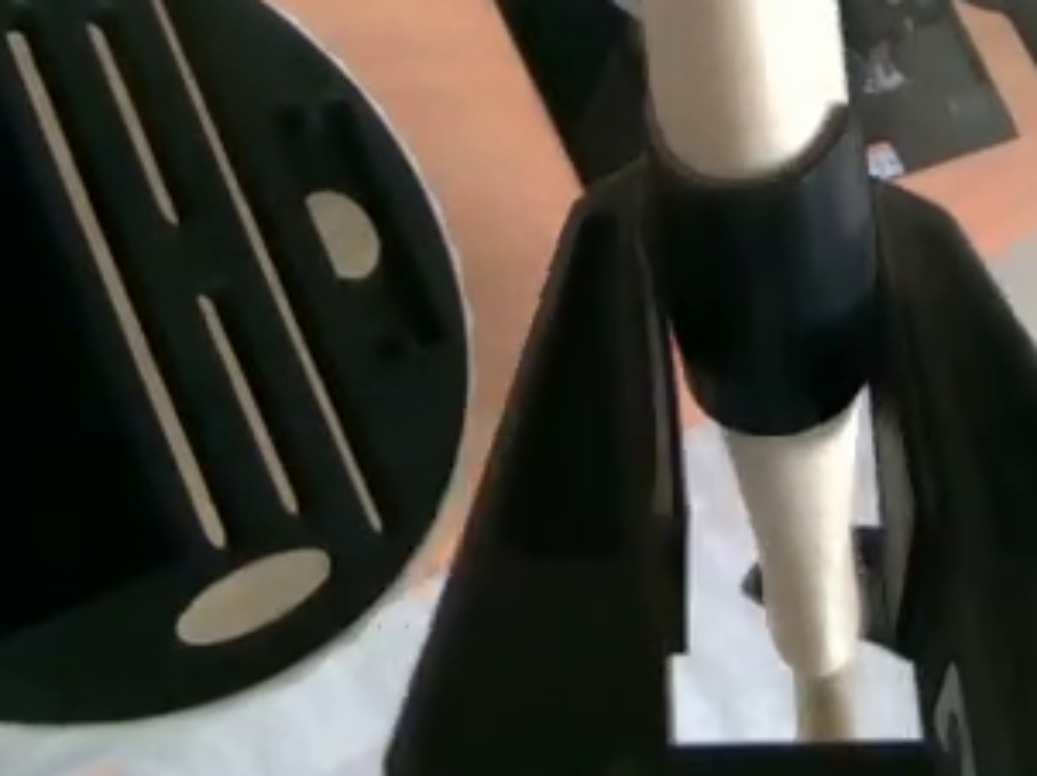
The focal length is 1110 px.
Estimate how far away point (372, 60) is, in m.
0.506
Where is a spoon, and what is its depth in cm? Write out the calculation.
Pixel: (255, 606)
Endpoints: (177, 634), (328, 559)
Size in pixels = √((328 − 177)² + (634 − 559)²) = 169 px
Physical size ≈ 2.5 cm
Depth = focal length × physical size ÷ size in pixels = 1110 × 2.5 ÷ 169 = 16.4 cm
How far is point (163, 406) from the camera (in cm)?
16.9
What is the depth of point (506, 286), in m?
0.516
